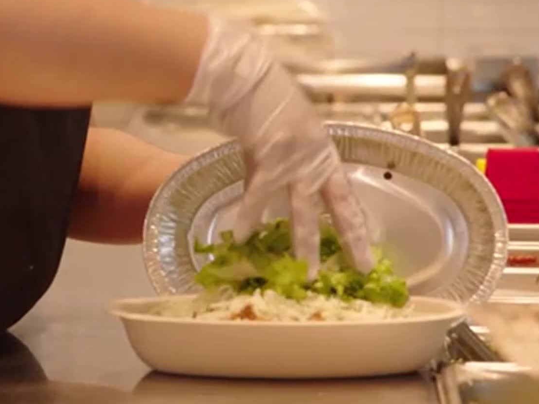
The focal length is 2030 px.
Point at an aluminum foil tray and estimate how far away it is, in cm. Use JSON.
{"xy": [388, 190], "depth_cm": 142.6}
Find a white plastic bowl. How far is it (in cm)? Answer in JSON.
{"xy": [286, 344], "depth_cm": 123.6}
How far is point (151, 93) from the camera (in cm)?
117.2
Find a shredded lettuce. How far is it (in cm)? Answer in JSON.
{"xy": [292, 272], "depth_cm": 126.6}
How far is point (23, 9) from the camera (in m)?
1.127
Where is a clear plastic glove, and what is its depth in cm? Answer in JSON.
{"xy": [277, 142], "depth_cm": 121.9}
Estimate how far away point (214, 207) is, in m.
1.425
